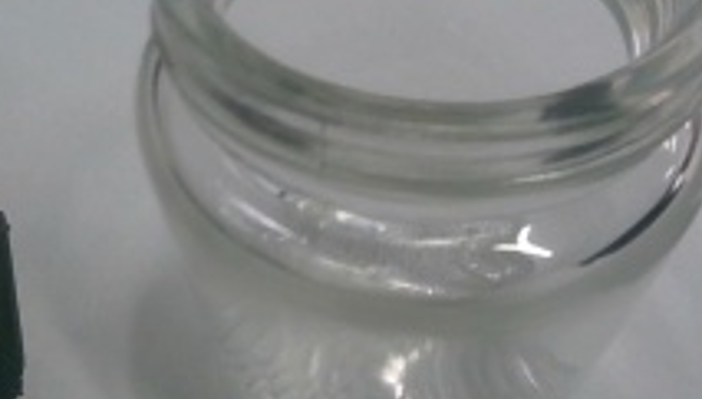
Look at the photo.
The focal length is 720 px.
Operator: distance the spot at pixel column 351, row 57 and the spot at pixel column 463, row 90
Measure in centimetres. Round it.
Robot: about 4cm
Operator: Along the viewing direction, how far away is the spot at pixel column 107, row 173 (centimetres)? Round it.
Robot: about 19cm
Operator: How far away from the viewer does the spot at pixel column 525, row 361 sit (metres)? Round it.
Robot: about 0.15m
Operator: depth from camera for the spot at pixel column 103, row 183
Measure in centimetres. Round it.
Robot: about 18cm
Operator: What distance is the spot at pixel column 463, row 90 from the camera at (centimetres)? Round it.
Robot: about 21cm
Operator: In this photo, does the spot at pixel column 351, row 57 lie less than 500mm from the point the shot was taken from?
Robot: yes
